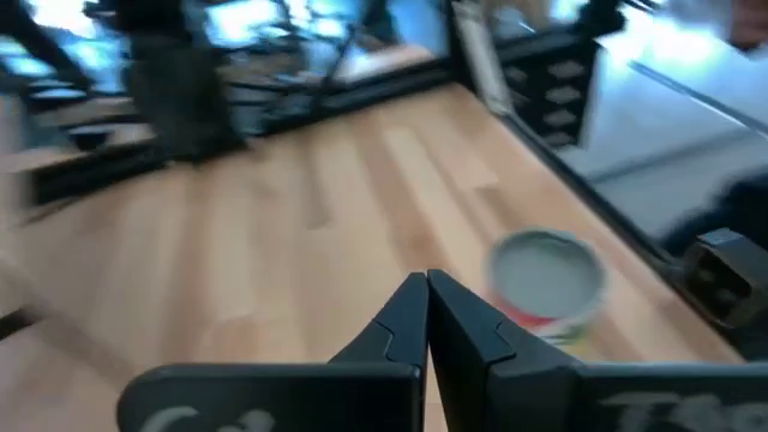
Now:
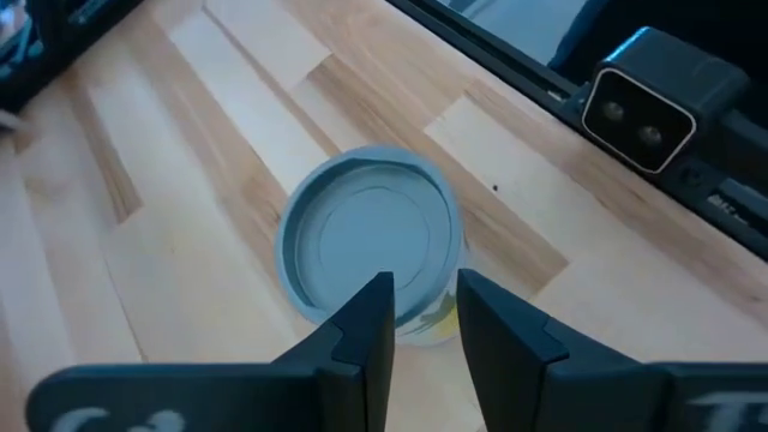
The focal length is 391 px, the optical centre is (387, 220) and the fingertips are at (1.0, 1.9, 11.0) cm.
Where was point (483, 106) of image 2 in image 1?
[605, 251]
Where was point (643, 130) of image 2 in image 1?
[722, 290]
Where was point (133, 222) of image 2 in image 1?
[322, 232]
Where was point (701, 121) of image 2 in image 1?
[763, 292]
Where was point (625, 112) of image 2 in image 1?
[712, 276]
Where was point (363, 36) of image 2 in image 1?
[523, 179]
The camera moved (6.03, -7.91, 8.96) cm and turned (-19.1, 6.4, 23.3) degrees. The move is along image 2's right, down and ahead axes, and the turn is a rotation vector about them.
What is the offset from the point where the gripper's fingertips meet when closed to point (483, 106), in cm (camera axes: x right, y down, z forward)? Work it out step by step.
Same point in image 1: (605, 251)
Lens distortion: small
Without the rotation = (605, 251) rotated by (19.1, -6.4, -23.3) degrees = (532, 41)
Disparity in y = 41 − 106 = -65 px
Pixels from centre = 41 − 220 = -179 px
Depth = (focal length × move down − pixels from centre × move ahead) ÷ disparity = (391 × (-7.91) − (-179) × 8.96) ÷ (-65) = (-3092.81 − (-1603.84)) ÷ (-65) = -1488.97 ÷ (-65) = 22.9 cm
Right of the camera = (x − centre x) × depth ÷ focal length = (483 − 387) × 22.9 ÷ 391 = 5.6 cm
Down from the camera = (y − centre y) × depth ÷ focal length = (106 − 220) × 22.9 ÷ 391 = -6.7 cm
Offset = (right, down, depth) − fingertips = (5.6, -6.7, 22.9) − (1.0, 1.9, 11.0) = (4.6, -8.6, 11.9) cm
If I closed now, would that point be between the fingertips? no
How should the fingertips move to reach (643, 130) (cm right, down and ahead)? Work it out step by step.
Same point in image 1: (722, 290)
Lens distortion: small
Without the rotation = (722, 290) rotated by (19.1, -6.4, -23.3) degrees = (642, 36)
Disparity in y = 36 − 130 = -94 px
Pixels from centre = 36 − 220 = -184 px
Depth = (focal length × move down − pixels from centre × move ahead) ÷ disparity = (391 × (-7.91) − (-184) × 8.96) ÷ (-94) = (-3092.81 − (-1648.64)) ÷ (-94) = -1444.17 ÷ (-94) = 15.4 cm
Right of the camera ≈ 10.3 cm
Down from the camera ≈ -3.6 cm
Offset = (right, down, depth) − fingertips = (10.3, -3.6, 15.4) − (1.0, 1.9, 11.0) = (9.3, -5.5, 4.4) cm
If I closed now, would that point be between the fingertips? no
